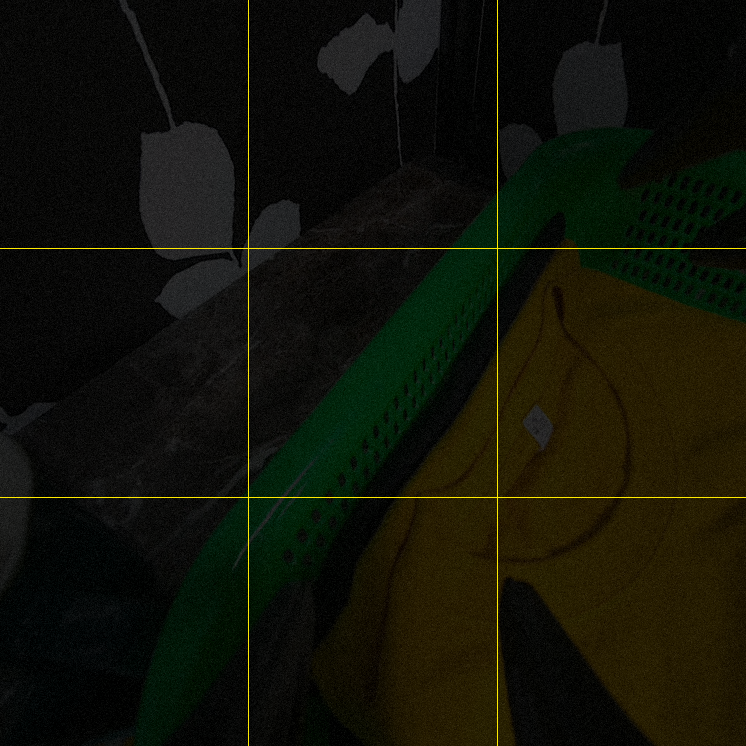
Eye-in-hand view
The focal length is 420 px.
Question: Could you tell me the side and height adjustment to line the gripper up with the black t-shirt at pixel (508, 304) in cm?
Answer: 5.2 cm right and 1.6 cm up

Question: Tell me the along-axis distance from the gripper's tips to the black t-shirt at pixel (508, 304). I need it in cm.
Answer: About 14.0 cm

